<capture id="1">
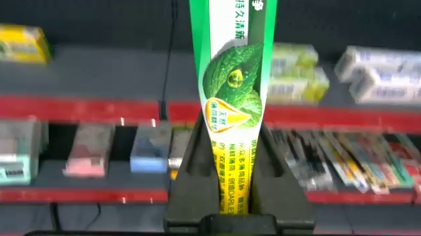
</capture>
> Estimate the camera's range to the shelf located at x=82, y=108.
The shelf located at x=82, y=108 has a depth from the camera of 36.6 centimetres.
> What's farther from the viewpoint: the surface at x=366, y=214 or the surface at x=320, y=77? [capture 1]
Of the pair the surface at x=366, y=214 and the surface at x=320, y=77, the one farther out is the surface at x=366, y=214.
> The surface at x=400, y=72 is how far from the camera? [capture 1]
The camera sees the surface at x=400, y=72 at a depth of 43.4 centimetres.
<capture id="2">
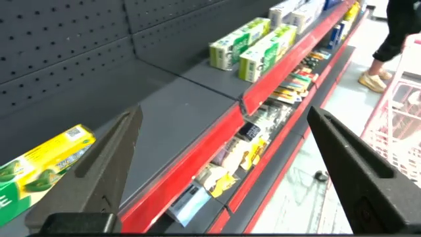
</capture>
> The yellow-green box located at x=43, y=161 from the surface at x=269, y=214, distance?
The direct distance between the yellow-green box located at x=43, y=161 and the surface at x=269, y=214 works out to 114.5 centimetres.
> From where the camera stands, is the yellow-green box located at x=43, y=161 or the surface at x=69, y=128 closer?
Comparing the yellow-green box located at x=43, y=161 with the surface at x=69, y=128, the nearer to the camera is the yellow-green box located at x=43, y=161.
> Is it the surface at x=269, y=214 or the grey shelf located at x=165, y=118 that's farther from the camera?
From the camera's viewpoint, the farther of the surface at x=269, y=214 and the grey shelf located at x=165, y=118 is the surface at x=269, y=214.
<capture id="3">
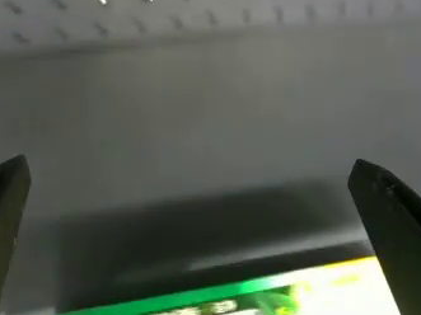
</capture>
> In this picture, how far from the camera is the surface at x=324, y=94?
The surface at x=324, y=94 sits 28.6 centimetres from the camera.
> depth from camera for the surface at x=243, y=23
Looking through the camera, the surface at x=243, y=23 is about 29.4 centimetres away.
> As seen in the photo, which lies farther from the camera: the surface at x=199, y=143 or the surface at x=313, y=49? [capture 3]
Given the surface at x=199, y=143 and the surface at x=313, y=49, the farther one from the lens is the surface at x=313, y=49.
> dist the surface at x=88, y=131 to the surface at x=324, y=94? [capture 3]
Measured in 3D, the distance from the surface at x=88, y=131 to the surface at x=324, y=94 is 15.4 centimetres.
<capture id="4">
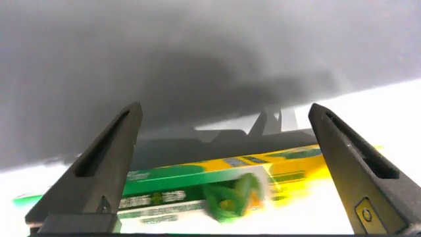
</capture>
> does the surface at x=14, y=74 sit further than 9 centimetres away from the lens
yes
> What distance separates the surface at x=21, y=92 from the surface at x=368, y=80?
The 3D distance between the surface at x=21, y=92 and the surface at x=368, y=80 comes to 25.0 centimetres.
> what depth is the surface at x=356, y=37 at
The z-distance from the camera to the surface at x=356, y=37 is 15.9 centimetres.
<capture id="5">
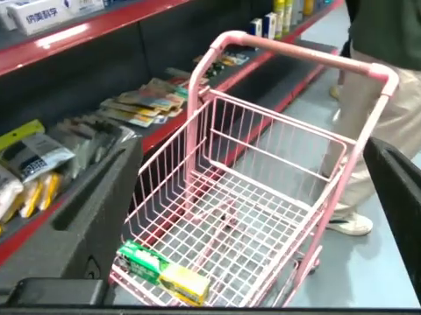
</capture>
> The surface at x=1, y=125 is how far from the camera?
Relative to the camera, the surface at x=1, y=125 sits at a depth of 96.7 centimetres.
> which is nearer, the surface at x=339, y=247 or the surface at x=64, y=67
Comparing the surface at x=339, y=247 with the surface at x=64, y=67, the nearer to the camera is the surface at x=64, y=67.
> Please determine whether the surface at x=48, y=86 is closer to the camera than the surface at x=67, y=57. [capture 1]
yes
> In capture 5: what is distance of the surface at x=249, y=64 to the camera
The picture puts the surface at x=249, y=64 at a depth of 136.7 centimetres.
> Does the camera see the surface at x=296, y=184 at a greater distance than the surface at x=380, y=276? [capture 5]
yes
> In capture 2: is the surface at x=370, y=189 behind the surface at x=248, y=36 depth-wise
no
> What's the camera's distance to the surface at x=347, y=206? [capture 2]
Looking through the camera, the surface at x=347, y=206 is about 9.9 centimetres away.
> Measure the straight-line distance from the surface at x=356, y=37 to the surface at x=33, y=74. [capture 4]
Measured point to point, the surface at x=356, y=37 and the surface at x=33, y=74 are 23.2 centimetres apart.
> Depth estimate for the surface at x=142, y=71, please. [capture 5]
From where the picture was taken, the surface at x=142, y=71 is about 128.6 centimetres away.
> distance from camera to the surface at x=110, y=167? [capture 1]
In camera coordinates, the surface at x=110, y=167 has a depth of 72.0 centimetres.
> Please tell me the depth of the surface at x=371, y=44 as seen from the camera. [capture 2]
The range from the camera to the surface at x=371, y=44 is 260.3 centimetres.
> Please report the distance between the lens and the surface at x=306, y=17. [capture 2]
The distance from the camera to the surface at x=306, y=17 is 59.1 centimetres.
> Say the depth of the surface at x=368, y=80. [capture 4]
The distance between the lens and the surface at x=368, y=80 is 16.0 centimetres.
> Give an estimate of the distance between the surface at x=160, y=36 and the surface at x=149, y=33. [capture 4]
Going straight from the surface at x=160, y=36 to the surface at x=149, y=33 covers 0.8 centimetres.
